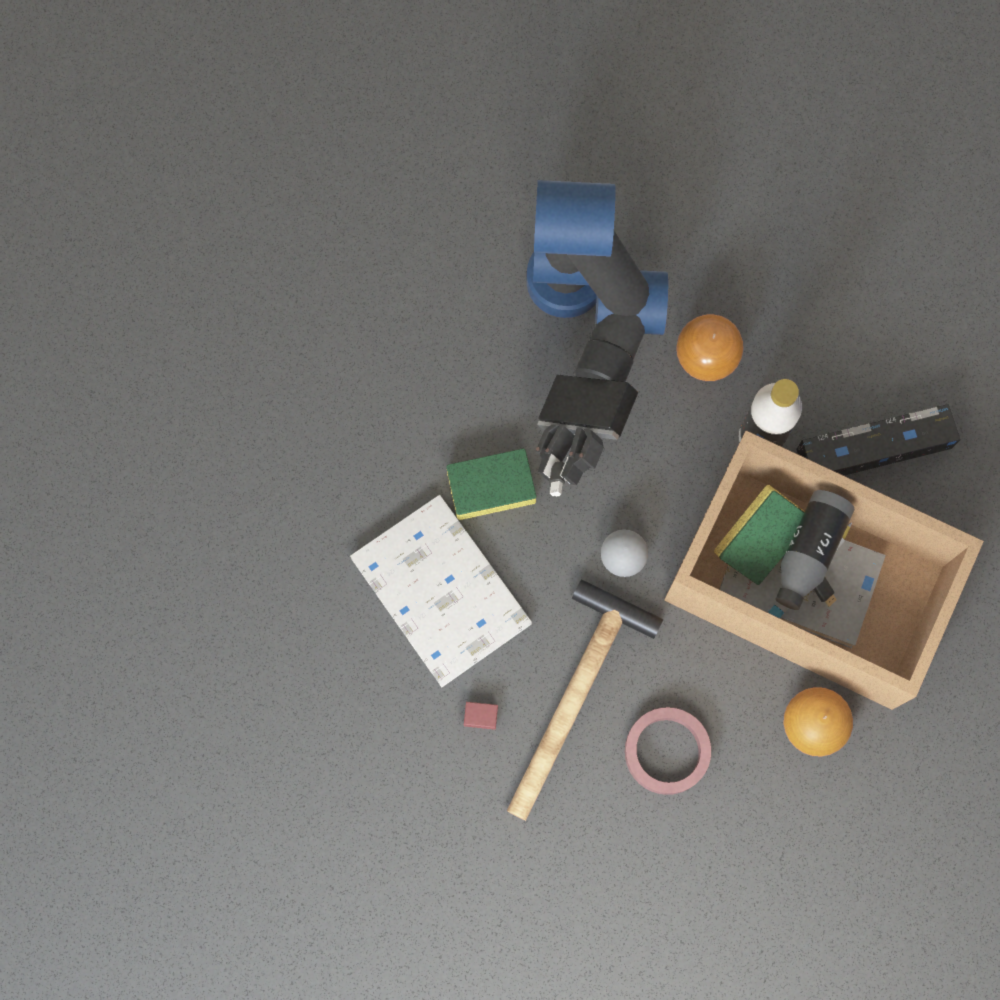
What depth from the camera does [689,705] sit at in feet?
6.525

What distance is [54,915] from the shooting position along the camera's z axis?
1931 mm

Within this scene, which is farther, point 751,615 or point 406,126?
point 406,126

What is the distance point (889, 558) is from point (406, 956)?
0.749 meters

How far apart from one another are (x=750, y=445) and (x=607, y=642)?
0.948 feet

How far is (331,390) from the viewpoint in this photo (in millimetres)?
2086

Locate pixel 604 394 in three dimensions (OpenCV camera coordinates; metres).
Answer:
(0.123, -0.124, 1.955)

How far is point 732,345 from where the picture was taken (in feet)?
6.649

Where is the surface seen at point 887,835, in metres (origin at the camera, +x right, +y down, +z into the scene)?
(0.455, 0.394, 1.951)

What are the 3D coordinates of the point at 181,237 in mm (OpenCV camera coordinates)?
(-410, -338, 2137)

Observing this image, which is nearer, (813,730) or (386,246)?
(813,730)

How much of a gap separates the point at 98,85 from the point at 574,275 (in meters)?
0.702

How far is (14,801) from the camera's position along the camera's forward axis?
196.3 cm

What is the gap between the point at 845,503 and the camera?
192.2 centimetres

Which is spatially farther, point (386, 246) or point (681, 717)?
point (386, 246)

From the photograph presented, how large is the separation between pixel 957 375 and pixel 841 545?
10.95 inches

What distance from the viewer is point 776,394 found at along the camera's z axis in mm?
1893

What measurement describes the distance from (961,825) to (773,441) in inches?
19.79

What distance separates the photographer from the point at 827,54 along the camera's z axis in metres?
2.198

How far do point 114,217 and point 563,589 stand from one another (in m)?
0.754

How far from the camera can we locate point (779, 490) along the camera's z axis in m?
2.049
